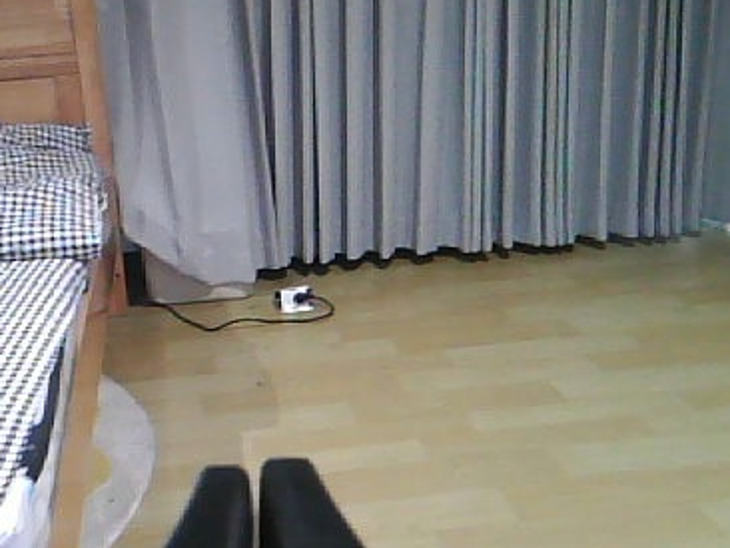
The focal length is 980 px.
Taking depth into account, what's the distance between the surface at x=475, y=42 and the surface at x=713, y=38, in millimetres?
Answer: ~768 millimetres
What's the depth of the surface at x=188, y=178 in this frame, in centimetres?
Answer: ~292.6 centimetres
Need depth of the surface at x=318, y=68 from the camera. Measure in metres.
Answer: ~3.068 metres
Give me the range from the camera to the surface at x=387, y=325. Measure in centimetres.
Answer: ~283.1 centimetres
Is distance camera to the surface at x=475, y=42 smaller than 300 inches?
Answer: Yep
